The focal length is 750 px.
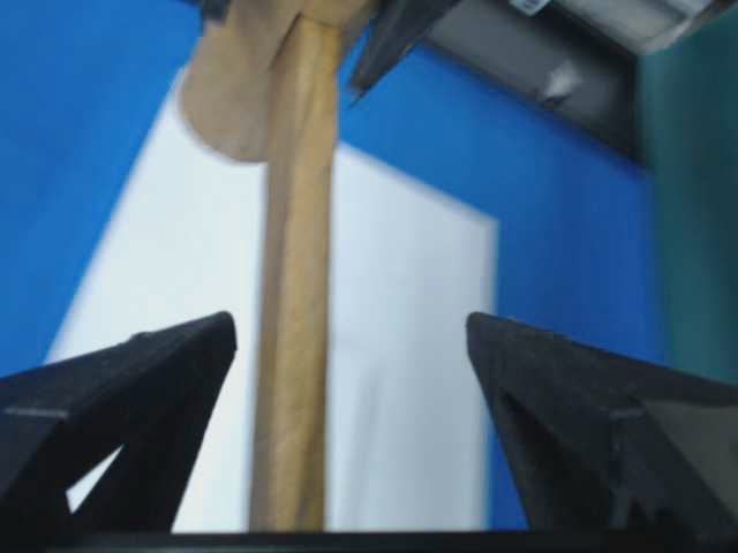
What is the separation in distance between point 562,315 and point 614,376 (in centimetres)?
42.6

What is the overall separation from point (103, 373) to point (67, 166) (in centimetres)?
31.6

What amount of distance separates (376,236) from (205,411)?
32.7 cm

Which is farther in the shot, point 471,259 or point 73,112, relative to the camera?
point 471,259

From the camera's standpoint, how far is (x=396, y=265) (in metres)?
0.462

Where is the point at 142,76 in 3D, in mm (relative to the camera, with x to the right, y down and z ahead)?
(-129, -123, 436)

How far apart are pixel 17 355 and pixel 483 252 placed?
0.970 feet

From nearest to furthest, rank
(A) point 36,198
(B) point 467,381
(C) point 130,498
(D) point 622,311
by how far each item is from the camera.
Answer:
(C) point 130,498 < (A) point 36,198 < (B) point 467,381 < (D) point 622,311

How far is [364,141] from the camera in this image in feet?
1.654

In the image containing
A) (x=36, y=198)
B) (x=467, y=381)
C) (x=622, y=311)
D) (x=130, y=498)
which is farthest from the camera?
(x=622, y=311)

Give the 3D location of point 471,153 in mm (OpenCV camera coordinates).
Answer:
(79, -98, 551)

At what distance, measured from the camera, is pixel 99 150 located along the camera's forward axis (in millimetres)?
398

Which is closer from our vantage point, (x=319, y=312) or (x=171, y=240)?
(x=319, y=312)

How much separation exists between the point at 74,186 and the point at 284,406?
306 mm

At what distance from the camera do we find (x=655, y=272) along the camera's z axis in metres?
0.578

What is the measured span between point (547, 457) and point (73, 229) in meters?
0.304

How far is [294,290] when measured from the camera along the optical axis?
0.124 meters

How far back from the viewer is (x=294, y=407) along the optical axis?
0.116 metres

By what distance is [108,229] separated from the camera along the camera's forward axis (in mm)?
379

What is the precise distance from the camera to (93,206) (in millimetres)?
381

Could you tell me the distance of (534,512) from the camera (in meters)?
0.128

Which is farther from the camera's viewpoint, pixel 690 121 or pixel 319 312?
pixel 690 121

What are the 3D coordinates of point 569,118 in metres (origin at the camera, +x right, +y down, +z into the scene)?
(0.168, -0.139, 0.616)
